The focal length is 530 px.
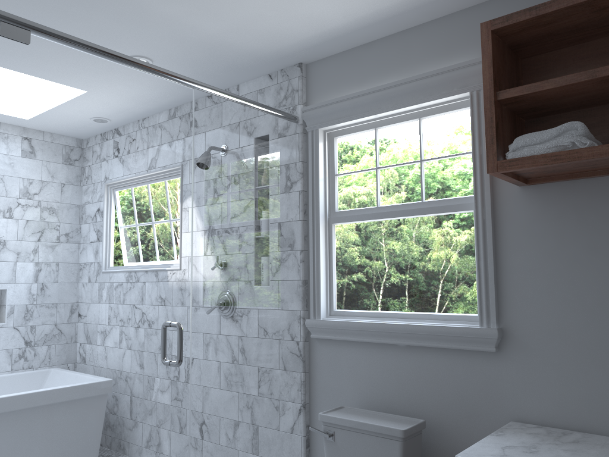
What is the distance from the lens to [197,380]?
16.3ft

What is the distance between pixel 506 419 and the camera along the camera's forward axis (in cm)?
214

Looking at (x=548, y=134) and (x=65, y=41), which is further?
(x=65, y=41)

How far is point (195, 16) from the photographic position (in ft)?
7.97

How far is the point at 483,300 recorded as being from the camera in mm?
2212

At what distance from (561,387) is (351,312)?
102 centimetres

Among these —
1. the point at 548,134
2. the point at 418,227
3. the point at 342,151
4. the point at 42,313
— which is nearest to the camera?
the point at 548,134

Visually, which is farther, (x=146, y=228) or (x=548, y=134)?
(x=146, y=228)

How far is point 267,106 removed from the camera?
2742 mm

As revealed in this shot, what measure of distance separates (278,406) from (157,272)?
187cm

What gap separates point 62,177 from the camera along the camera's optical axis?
635cm

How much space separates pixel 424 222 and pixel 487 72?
13209 millimetres

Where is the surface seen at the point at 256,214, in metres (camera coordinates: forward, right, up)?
(6.12, -0.56, 0.16)

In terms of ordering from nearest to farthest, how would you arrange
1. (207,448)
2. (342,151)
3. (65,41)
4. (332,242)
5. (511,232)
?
1. (65,41)
2. (511,232)
3. (332,242)
4. (207,448)
5. (342,151)

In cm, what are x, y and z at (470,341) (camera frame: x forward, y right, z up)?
(222, 70, -48)

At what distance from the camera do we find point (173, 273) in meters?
5.56

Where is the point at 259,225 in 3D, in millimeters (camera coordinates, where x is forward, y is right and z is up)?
(6075, -524, 31)

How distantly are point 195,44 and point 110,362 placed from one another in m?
3.69

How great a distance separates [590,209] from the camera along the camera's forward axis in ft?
6.55

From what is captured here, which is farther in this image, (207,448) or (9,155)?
(9,155)

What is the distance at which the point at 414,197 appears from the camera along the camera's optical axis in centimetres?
1520

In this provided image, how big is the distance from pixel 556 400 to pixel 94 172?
5.87 m

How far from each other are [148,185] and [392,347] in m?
4.57
